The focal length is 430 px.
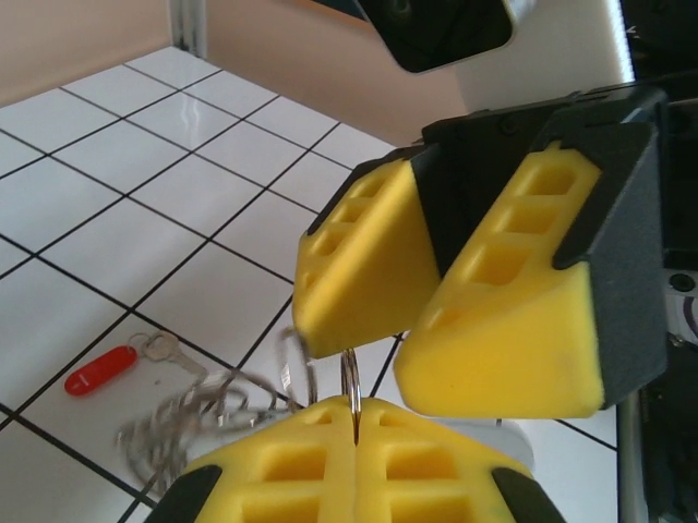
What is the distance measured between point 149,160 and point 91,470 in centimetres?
32.0

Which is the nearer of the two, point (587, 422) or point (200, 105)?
point (587, 422)

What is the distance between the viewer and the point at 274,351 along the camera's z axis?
1.129 feet

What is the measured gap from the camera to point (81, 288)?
34.6cm

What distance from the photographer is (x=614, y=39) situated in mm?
112

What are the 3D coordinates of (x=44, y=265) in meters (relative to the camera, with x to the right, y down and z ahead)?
(-0.250, 0.001, 0.352)

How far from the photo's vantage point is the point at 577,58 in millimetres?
117

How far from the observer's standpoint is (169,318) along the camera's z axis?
1.131 feet

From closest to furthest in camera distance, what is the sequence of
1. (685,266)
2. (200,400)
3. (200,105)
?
1. (685,266)
2. (200,400)
3. (200,105)

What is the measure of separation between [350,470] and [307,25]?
0.683 m

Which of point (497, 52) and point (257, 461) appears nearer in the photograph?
point (257, 461)

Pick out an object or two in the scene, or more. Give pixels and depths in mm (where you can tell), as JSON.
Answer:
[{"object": "red-headed key", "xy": [100, 371], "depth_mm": 302}, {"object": "keyring", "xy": [351, 381]}]

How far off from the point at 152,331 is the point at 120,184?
184 millimetres

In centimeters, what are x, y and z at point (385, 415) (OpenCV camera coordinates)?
(0.7, 2.9, 8.2)

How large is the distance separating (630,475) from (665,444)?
5.0cm

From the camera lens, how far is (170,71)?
1.981ft

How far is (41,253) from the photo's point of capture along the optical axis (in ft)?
1.181

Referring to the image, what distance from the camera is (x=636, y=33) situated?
0.491 ft
